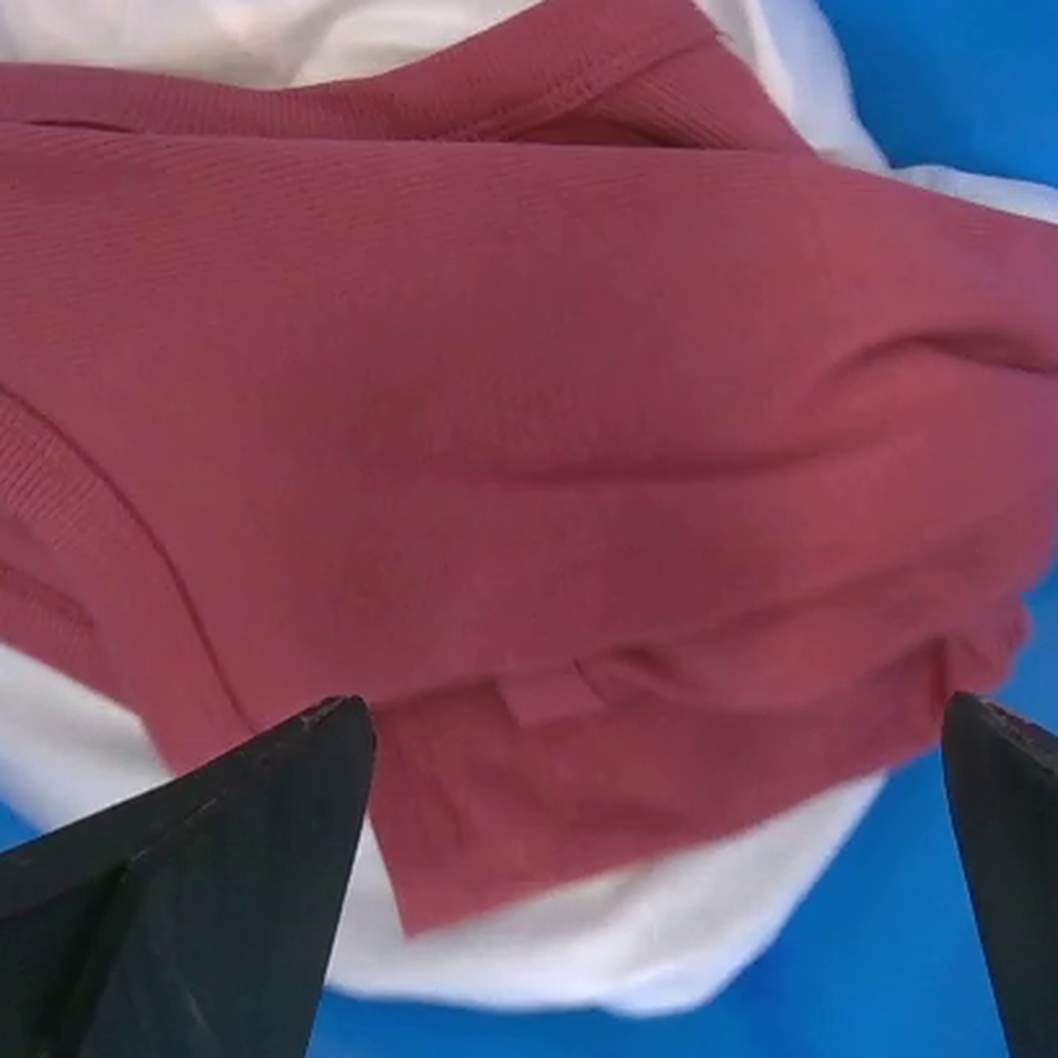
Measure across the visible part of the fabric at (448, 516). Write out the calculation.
True span ≈ 17.3 cm
Opposite edges: (396, 70), (494, 905)
Apparent span = sqrt((494 - 396)^2 + (905 - 70)^2) = 841 px
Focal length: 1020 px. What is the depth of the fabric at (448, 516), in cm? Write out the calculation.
Distance = focal length * true span / apparent span = 1020 * 17.3 / 841 = 21.0 cm
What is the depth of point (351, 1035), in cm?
21.3
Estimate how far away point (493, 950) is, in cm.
22.8
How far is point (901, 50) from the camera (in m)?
0.251
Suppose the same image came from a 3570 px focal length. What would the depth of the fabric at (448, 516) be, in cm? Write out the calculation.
Distance = focal length * true span / apparent span = 3570 * 17.3 / 841 = 73.4 cm
